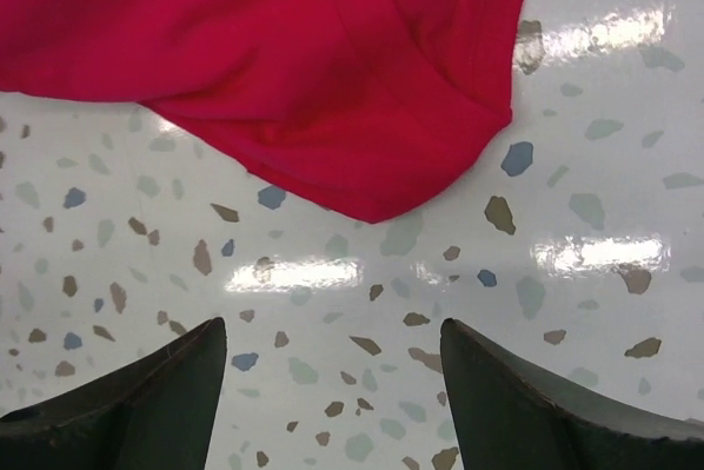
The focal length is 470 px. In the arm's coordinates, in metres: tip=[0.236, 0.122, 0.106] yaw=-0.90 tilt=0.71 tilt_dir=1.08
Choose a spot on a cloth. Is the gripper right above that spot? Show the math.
Cloth: at (359, 97)
Where the gripper would land: (394, 269)
Error right in the image ≈ -0.013 m
Error up in the image ≈ 0.080 m
Image right, in the arm's axes = (cos(yaw), sin(yaw)) = (cos(-0.90), sin(-0.90)) = (0.622, -0.783)
Image up, in the arm's axes = (-sin(yaw), cos(yaw)) = (0.783, 0.622)
Move = error right · image right + error up · image up = -0.013 · (0.622, -0.783) + 0.080 · (0.783, 0.622) = (0.055, 0.060) m
Goal = tip + move = (0.236, 0.122) + (0.055, 0.060) = (0.291, 0.182) m
Distance to move = √(0.055² + 0.060²) = 0.081 m
Lined up (within 0.02 m)? 0.081 ≥ 0.02, so no
